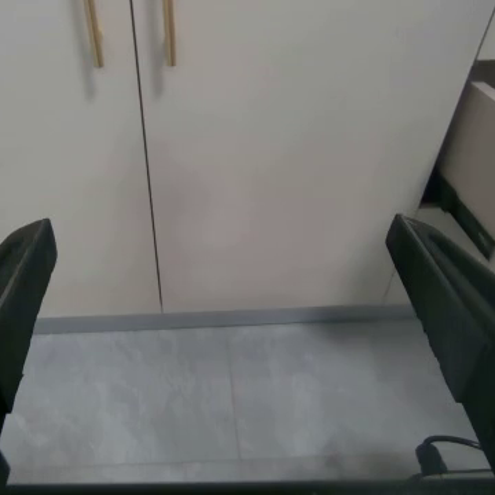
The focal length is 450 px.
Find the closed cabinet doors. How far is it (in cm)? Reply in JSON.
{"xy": [206, 151], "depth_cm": 62.4}
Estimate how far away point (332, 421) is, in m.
0.826
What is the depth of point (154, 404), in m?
0.857
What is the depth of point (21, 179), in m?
0.629
